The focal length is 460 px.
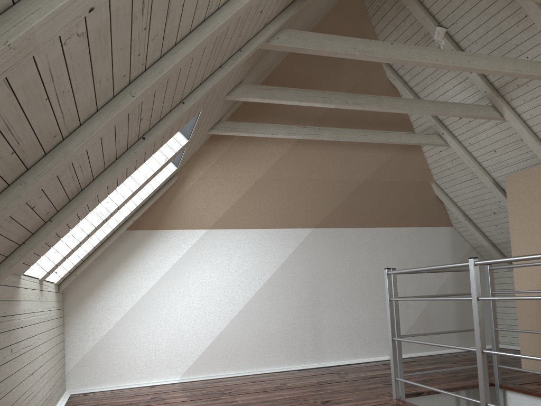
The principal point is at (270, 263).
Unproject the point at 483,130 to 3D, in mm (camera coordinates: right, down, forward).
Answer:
(1663, -1037, 3634)

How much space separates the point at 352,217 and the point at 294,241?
624mm

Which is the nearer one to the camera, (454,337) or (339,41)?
(339,41)

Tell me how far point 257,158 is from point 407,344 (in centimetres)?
235

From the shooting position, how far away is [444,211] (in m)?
4.74

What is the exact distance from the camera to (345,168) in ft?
13.6

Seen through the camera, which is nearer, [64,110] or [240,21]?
[64,110]

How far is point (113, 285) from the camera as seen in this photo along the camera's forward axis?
381 cm

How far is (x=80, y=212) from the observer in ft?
6.94

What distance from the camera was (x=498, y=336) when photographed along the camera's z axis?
4936mm

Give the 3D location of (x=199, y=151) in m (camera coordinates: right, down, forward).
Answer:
(-0.56, -0.89, 3.70)

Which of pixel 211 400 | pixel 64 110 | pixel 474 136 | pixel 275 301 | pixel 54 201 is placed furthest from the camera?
pixel 275 301

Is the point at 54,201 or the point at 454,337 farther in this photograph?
the point at 454,337

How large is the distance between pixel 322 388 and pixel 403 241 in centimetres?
201

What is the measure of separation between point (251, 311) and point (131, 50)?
3.16m

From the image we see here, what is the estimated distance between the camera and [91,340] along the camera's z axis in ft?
12.2

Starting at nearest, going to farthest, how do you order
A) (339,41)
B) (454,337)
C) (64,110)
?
(64,110)
(339,41)
(454,337)

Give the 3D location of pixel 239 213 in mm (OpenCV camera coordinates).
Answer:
(-277, -437, 4092)

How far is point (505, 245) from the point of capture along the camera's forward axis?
456cm

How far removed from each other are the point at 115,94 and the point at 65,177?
1.26 feet

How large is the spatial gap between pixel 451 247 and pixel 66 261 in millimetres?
3691

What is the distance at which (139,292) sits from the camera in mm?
3872

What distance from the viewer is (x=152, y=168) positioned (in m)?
2.87
